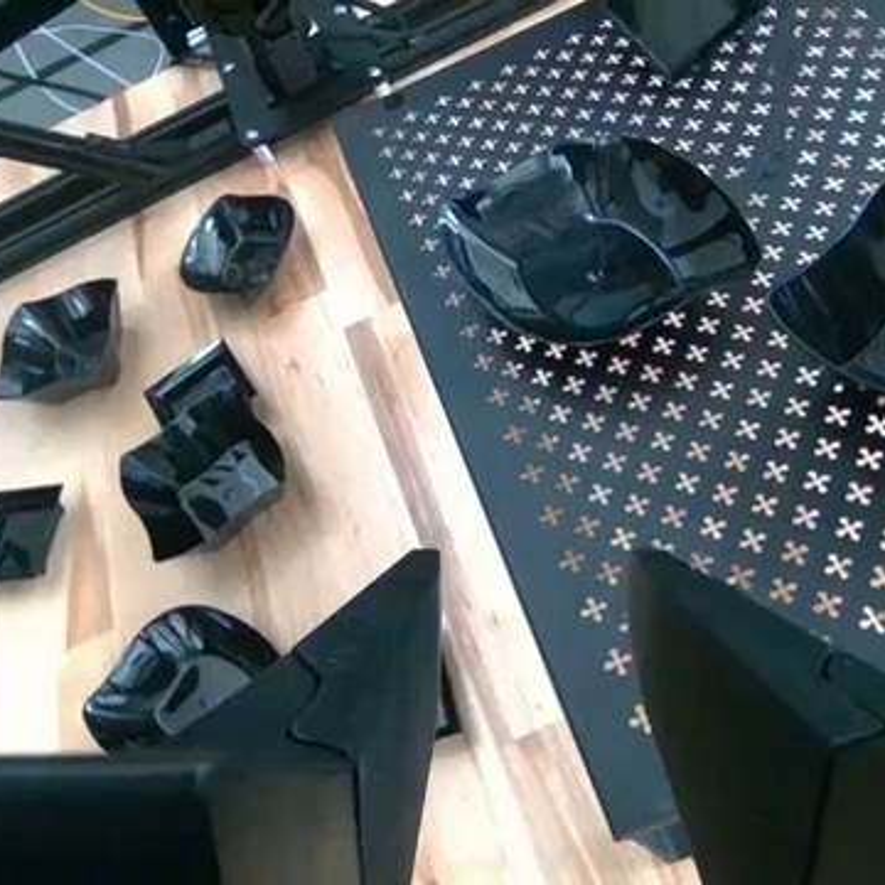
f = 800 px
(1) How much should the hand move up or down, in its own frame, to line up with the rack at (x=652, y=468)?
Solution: down by 3.5 centimeters
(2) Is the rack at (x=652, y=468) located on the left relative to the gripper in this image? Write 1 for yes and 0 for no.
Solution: 0
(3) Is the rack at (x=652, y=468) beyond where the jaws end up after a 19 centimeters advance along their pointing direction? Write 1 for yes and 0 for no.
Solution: 0
